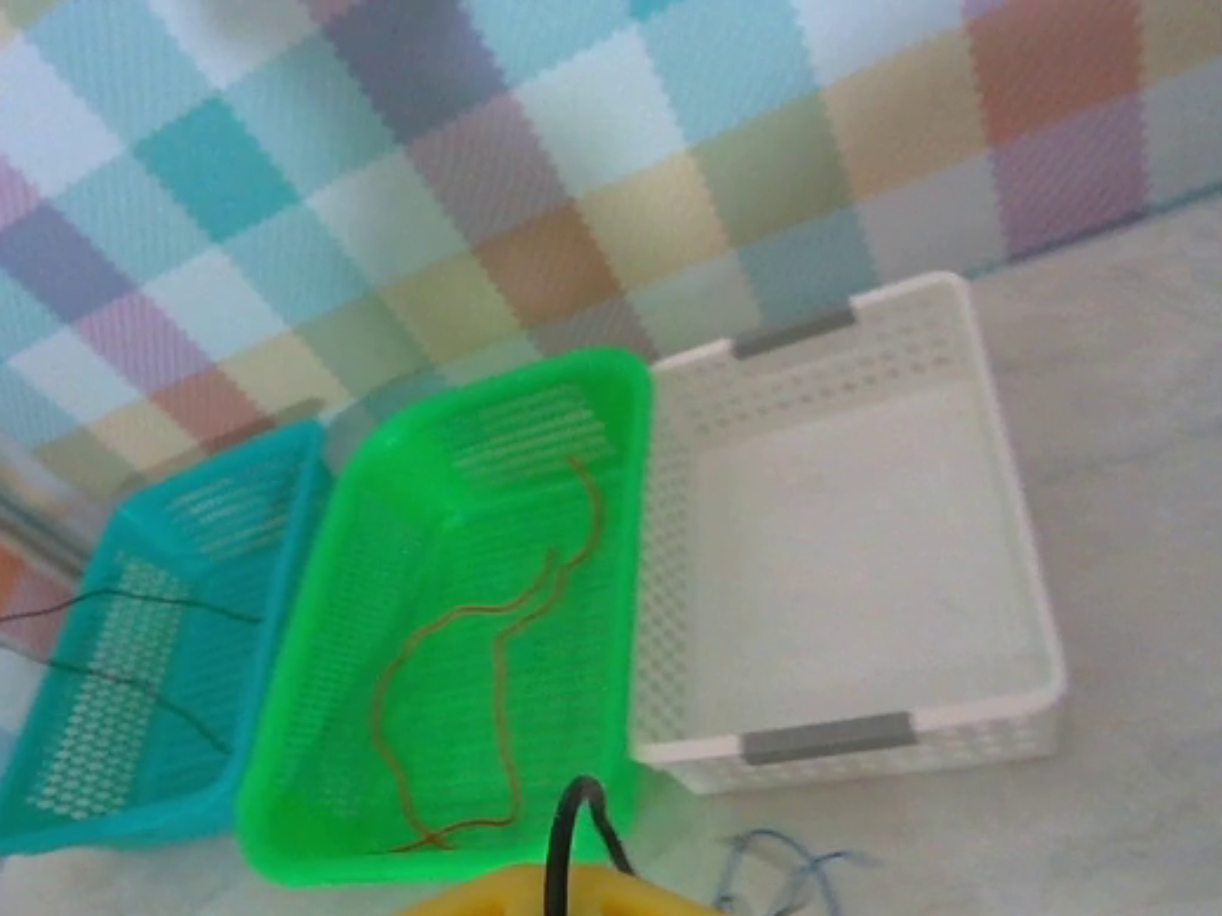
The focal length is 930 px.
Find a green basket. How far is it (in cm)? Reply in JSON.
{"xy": [453, 502], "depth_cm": 76.8}
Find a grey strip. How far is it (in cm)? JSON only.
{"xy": [815, 740], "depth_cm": 42.8}
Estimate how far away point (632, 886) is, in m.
0.08
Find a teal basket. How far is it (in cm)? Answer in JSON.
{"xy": [130, 757], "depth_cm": 78.8}
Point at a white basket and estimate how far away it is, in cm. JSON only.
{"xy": [846, 622], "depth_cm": 54.5}
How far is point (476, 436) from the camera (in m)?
0.73
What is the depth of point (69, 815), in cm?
72.8
